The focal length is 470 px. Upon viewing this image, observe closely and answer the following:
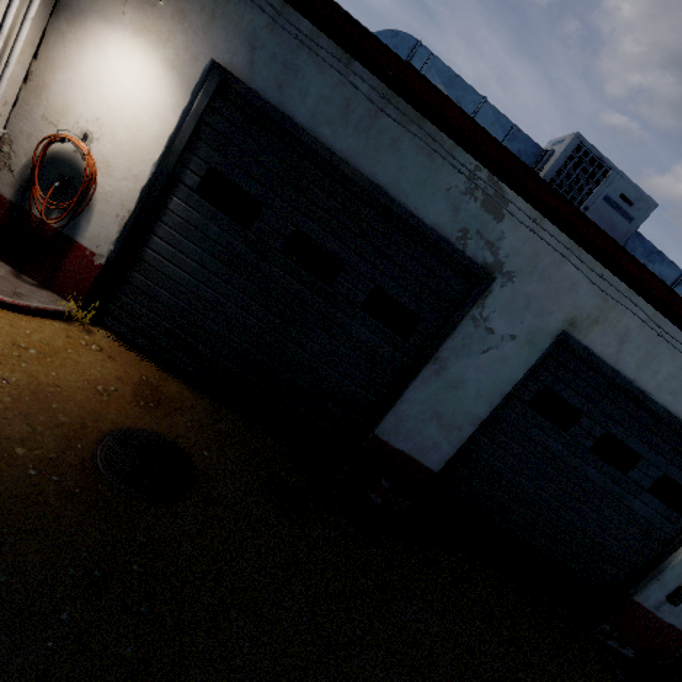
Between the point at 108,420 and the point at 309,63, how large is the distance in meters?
3.95

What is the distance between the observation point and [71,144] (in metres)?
5.11

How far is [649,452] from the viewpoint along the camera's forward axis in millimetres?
5686

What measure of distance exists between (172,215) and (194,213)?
9.7 inches

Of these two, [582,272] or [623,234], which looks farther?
[623,234]

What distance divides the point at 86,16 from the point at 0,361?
10.8 feet

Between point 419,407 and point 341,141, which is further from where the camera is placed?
point 419,407

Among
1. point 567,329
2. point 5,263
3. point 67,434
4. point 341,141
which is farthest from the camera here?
point 5,263

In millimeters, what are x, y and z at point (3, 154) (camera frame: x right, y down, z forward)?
(-3388, -1878, 5211)

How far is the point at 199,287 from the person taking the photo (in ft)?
18.4

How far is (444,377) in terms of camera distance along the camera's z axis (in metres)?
5.47

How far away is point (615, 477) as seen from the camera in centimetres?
583

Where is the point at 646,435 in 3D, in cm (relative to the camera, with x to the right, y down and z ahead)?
(399, 123, 562)

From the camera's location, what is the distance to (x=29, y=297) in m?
5.28

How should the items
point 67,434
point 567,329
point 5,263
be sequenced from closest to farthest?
point 67,434 < point 567,329 < point 5,263

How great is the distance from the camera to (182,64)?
189 inches

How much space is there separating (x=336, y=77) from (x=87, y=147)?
254cm

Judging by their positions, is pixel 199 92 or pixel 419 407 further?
pixel 419 407

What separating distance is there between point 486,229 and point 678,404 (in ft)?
10.7

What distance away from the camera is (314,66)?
467 centimetres

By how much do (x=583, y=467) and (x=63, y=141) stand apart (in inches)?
278

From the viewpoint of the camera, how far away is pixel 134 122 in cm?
499

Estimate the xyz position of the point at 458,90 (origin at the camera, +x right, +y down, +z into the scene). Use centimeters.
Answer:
(147, -303, 568)
